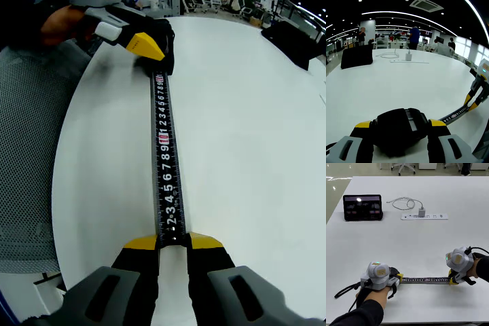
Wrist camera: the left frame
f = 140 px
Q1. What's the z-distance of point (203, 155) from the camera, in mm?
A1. 147 mm.

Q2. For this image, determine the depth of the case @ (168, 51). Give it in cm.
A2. 15.0 cm.

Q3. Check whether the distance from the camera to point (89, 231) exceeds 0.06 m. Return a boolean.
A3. True

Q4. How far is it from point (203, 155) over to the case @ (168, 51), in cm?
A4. 14.5 cm.

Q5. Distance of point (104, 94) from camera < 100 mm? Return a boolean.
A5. False

